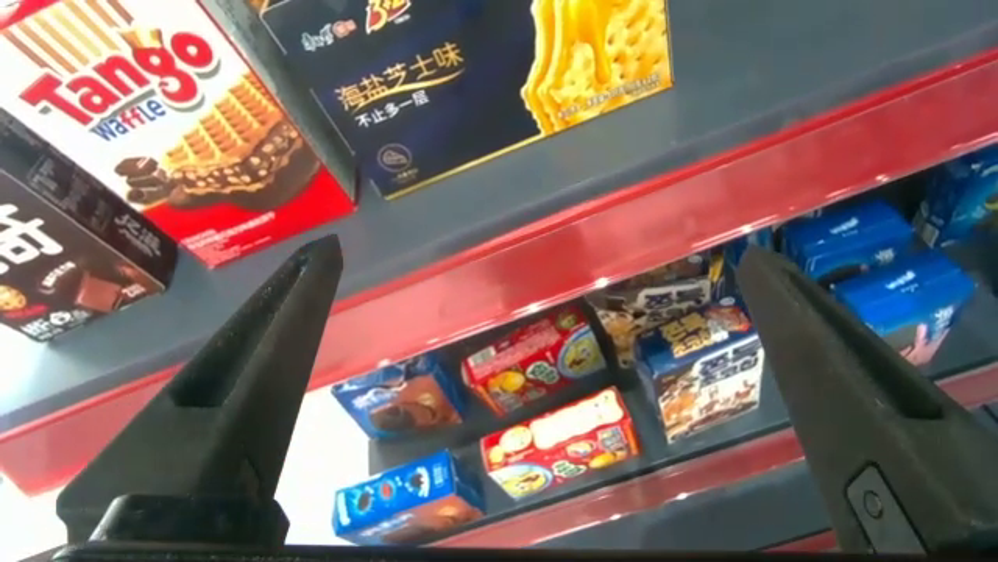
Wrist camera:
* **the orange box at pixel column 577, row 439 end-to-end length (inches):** 6
